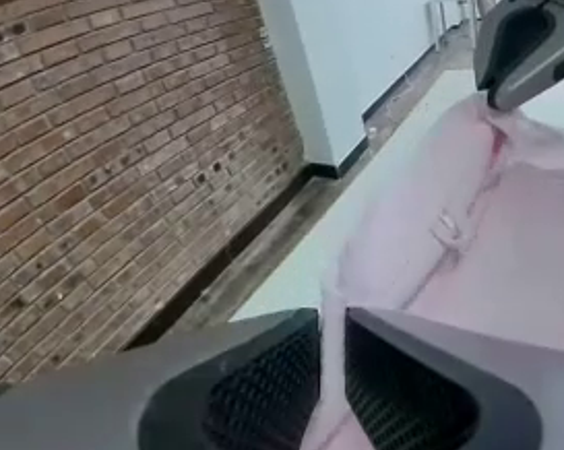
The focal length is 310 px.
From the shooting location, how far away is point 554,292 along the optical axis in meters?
0.150

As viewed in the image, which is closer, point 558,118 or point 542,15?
point 542,15

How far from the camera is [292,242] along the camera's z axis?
148.6 cm

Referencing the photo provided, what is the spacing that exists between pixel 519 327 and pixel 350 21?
239.3cm

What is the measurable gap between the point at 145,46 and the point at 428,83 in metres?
2.727

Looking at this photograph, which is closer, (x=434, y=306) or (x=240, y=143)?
(x=434, y=306)

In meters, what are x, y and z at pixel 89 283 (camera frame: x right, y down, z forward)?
(-0.662, 0.220, 1.031)

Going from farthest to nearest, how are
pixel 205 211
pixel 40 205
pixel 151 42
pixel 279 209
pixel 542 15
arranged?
pixel 279 209, pixel 205 211, pixel 151 42, pixel 40 205, pixel 542 15

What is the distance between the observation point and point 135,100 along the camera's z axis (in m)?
1.015

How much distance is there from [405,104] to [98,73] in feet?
7.658

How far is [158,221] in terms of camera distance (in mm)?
1196

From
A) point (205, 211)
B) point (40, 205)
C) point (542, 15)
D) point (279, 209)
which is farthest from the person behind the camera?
point (279, 209)

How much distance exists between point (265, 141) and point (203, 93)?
0.432 metres

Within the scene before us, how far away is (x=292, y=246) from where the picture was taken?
1.463 m

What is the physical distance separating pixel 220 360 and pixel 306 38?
157.7 cm

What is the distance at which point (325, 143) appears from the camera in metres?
1.678

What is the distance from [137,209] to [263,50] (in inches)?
37.93

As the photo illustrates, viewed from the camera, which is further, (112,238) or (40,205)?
(112,238)

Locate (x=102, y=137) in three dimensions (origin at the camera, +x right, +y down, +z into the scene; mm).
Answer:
(-609, -271, 961)

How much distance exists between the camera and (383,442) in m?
0.090

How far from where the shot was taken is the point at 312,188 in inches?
70.75

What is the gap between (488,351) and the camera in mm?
68

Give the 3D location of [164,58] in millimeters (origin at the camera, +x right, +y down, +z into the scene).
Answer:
(-463, -607, 1049)
